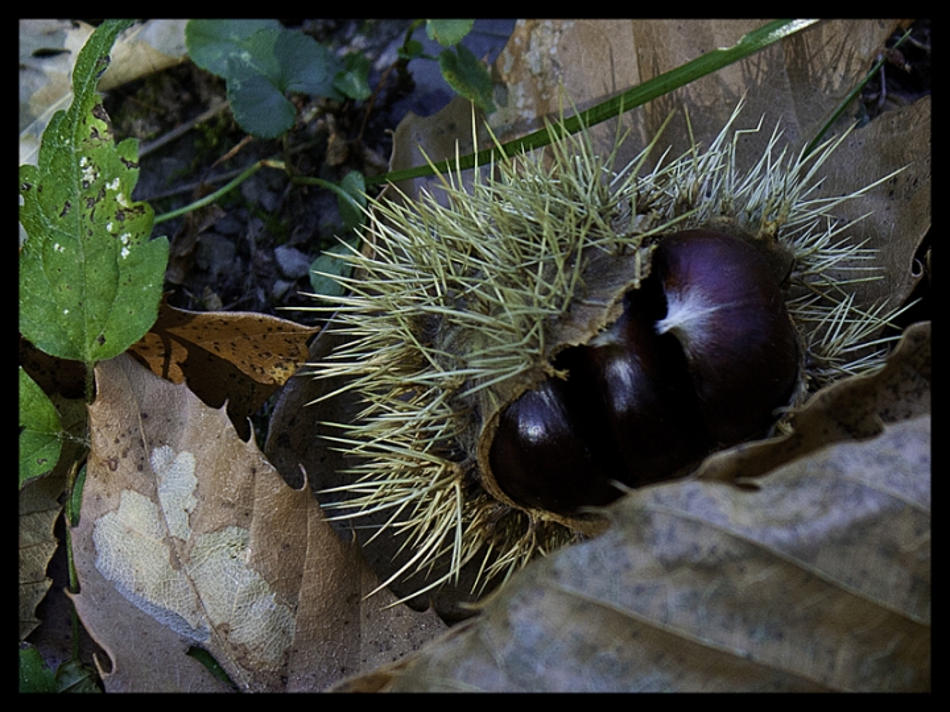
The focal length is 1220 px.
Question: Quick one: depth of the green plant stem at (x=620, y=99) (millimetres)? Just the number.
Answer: 191

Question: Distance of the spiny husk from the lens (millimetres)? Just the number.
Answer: 162

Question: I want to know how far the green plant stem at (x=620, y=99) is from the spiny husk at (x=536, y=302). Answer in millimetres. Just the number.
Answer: 46

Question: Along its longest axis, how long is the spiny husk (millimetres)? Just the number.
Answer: 82

